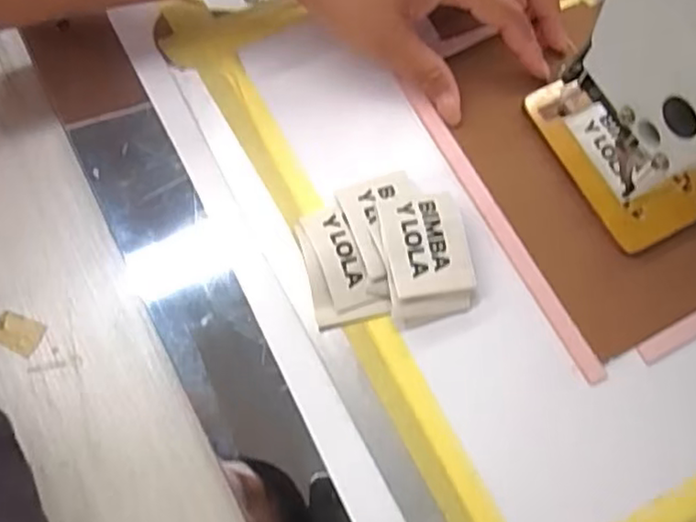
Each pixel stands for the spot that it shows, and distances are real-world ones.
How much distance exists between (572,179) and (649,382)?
113mm

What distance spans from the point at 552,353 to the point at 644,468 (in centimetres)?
6.7

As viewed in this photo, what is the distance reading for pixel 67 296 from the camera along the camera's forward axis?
0.350 m

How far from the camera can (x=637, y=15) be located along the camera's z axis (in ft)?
0.801

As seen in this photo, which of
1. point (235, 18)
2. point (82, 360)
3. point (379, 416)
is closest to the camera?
point (379, 416)

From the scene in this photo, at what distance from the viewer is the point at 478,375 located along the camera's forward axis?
12.78 inches

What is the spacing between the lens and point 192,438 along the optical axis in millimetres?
325

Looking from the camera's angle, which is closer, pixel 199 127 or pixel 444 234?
pixel 444 234

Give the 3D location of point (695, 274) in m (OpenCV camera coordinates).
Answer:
(0.182, 0.007, 0.336)

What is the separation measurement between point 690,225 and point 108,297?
31.0 cm

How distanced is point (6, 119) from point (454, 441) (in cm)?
30.5

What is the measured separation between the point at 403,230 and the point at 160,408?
0.149 meters

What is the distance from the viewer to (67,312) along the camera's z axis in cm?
34.8

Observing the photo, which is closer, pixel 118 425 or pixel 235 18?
pixel 118 425

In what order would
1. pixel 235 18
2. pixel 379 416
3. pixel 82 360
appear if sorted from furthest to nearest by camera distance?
pixel 235 18 → pixel 82 360 → pixel 379 416

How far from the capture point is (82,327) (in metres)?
0.346

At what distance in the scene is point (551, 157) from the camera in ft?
1.179

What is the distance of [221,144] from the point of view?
36.1cm

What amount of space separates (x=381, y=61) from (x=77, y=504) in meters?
0.273

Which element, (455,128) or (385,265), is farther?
(455,128)

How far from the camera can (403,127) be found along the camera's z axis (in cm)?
36.1

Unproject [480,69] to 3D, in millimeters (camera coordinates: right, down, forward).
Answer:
(77, -110, 374)

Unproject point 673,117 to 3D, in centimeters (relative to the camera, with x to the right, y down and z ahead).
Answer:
(12.7, -5.6, 24.9)
